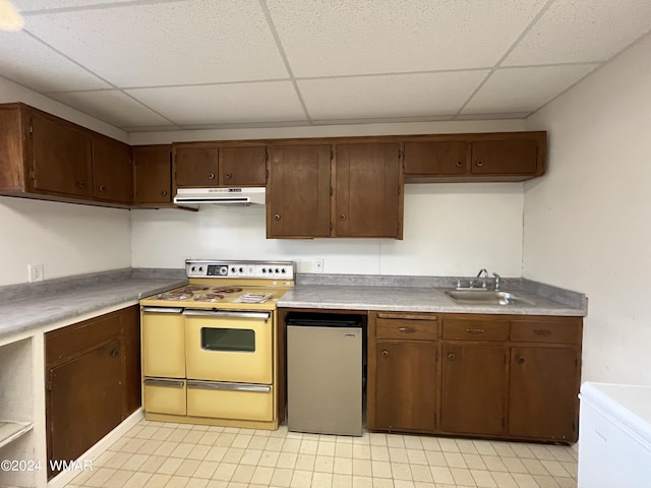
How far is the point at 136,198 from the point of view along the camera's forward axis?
2477mm

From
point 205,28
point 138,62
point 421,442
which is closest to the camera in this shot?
point 205,28

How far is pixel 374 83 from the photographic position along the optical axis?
1.80 m

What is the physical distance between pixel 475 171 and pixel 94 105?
9.36 ft

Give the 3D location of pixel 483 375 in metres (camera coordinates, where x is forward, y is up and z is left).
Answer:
(1.89, -0.86, -1.03)

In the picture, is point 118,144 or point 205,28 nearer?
point 205,28

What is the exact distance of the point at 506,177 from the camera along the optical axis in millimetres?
2227

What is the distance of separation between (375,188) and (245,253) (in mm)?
1312

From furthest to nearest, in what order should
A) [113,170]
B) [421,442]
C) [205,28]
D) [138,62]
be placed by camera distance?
[113,170], [421,442], [138,62], [205,28]

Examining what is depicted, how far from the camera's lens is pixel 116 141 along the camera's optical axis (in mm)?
2312

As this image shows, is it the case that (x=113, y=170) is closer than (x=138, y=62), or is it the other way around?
(x=138, y=62)

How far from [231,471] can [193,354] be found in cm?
77

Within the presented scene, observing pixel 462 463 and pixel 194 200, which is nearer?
pixel 462 463

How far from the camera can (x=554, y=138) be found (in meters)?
2.03

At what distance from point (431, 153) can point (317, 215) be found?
3.21ft

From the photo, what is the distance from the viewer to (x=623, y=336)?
4.92ft

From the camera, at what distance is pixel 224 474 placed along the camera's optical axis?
1.66 m

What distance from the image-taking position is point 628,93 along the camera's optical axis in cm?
146

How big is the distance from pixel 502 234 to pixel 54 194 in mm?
3264

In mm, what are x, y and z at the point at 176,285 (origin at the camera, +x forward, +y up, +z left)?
(2547, -361, 1304)

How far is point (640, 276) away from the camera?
1.40m

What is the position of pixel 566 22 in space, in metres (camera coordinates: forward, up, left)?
(1.28, 0.97, -1.06)

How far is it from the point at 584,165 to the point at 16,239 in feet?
11.7
